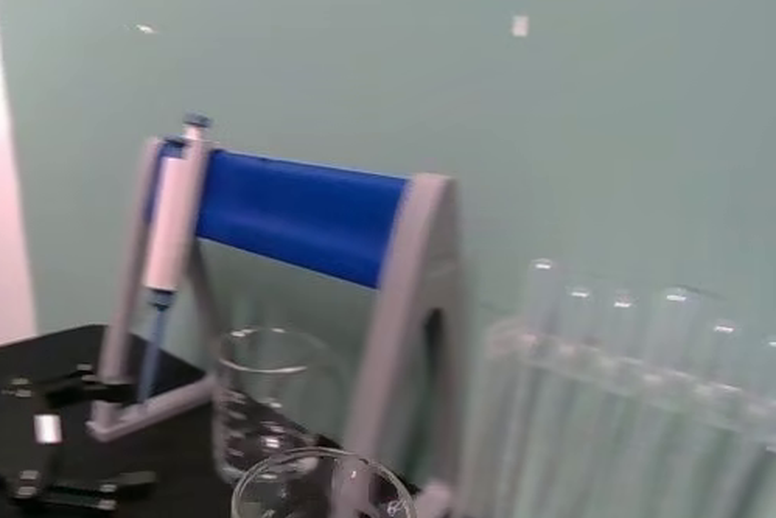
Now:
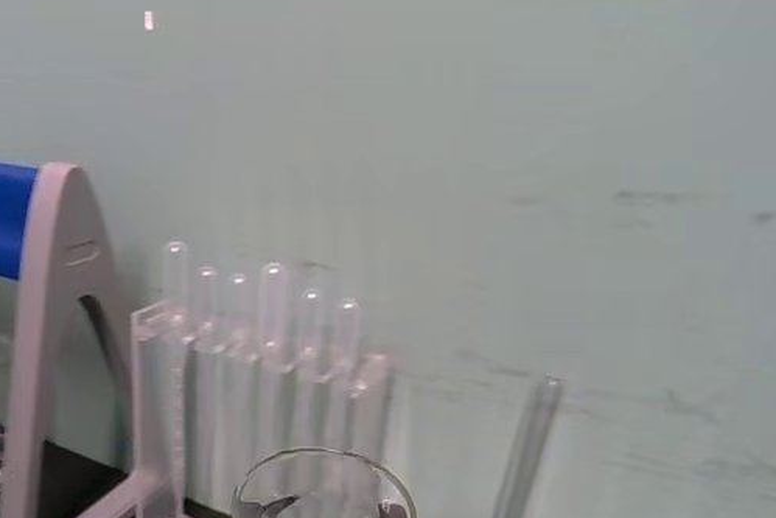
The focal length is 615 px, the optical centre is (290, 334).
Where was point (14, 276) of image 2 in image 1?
[371, 283]
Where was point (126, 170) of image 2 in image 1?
[470, 181]
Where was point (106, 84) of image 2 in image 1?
[460, 94]
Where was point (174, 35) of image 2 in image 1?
[553, 40]
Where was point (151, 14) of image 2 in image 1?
[526, 20]
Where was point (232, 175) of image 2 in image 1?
[603, 188]
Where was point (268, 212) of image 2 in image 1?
[644, 230]
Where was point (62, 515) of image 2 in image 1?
out of view
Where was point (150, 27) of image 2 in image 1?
[521, 33]
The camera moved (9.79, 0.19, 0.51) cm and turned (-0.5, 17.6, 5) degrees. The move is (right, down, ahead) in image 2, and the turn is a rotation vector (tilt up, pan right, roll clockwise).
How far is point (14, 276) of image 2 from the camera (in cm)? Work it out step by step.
Same point in image 1: (371, 283)
Lens distortion: small
With the camera's turn undone = (371, 283) rotated by (0.5, -17.6, -5) degrees = (176, 279)
Disparity in x = 176 − 14 = 162 px
Pixels from centre = 176 − 290 = -114 px
Depth = (focal length × move right − pixels from centre × move ahead) / disparity = (615 × 9.79 − (-114) × 0.51) / 162 = (6020.85 − (-58.14)) / 162 = 6078.99 / 162 = 37.5 cm
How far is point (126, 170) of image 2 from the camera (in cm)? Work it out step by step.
Same point in image 1: (470, 181)
Lens distortion: small
With the camera's turn undone = (470, 181) rotated by (0.5, -17.6, -5) degrees = (263, 175)
Disparity in x = 263 − 126 = 137 px
Pixels from centre = 263 − 290 = -27 px
Depth = (focal length × move right − pixels from centre × move ahead) / disparity = (615 × 9.79 − (-27) × 0.51) / 137 = (6020.85 − (-13.77)) / 137 = 6034.62 / 137 = 44.0 cm
